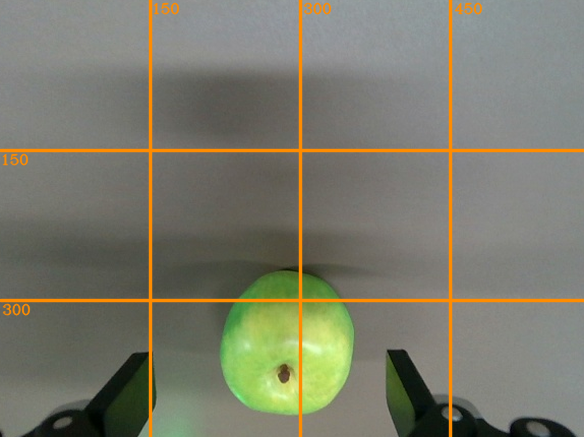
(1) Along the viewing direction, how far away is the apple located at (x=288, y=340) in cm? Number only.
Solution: 21.0
